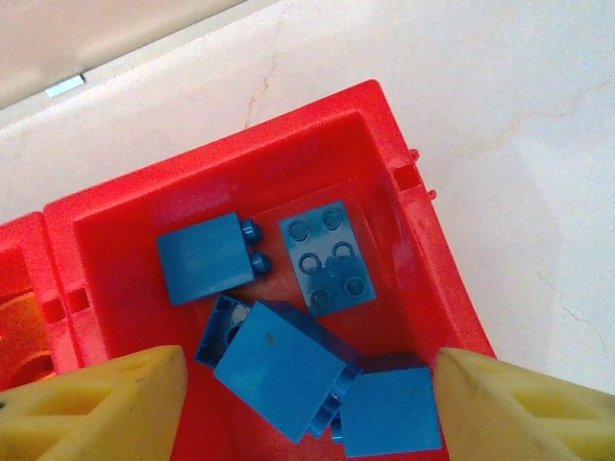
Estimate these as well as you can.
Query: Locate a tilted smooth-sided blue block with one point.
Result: (x=283, y=370)
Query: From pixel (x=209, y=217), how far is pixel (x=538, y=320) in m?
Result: It comes to 0.164 meters.
